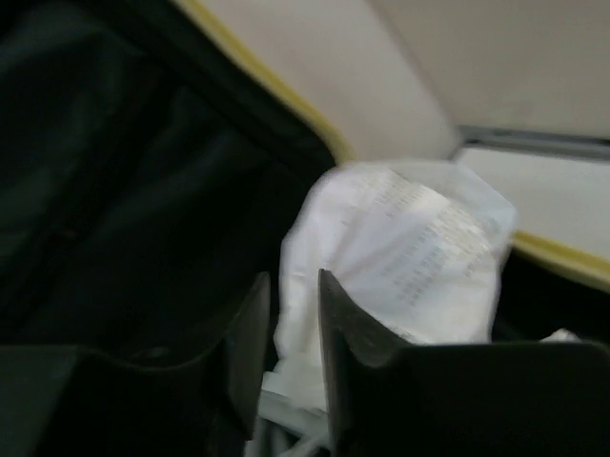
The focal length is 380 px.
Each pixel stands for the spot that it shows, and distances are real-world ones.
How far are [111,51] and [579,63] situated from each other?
1.392 feet

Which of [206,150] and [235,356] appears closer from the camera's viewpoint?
[235,356]

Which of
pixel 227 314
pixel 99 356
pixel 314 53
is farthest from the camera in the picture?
pixel 314 53

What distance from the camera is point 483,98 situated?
47.5cm

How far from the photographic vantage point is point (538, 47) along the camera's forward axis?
0.364 meters

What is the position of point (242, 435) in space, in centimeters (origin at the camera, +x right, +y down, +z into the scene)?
(-1.6, 5.0, 9.2)

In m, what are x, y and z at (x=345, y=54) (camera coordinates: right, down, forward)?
(0.049, -0.222, 0.471)

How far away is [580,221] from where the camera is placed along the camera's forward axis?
0.370 m

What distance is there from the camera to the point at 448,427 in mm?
29

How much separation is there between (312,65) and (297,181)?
0.509 ft

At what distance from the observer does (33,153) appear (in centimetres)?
32.0

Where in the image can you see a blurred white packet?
(400, 248)

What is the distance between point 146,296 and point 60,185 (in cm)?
13.3

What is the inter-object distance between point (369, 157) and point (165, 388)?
0.473m

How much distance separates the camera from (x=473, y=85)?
469mm

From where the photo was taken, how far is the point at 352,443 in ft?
0.219

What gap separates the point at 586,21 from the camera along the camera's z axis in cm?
31.6

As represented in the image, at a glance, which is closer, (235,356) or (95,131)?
(235,356)
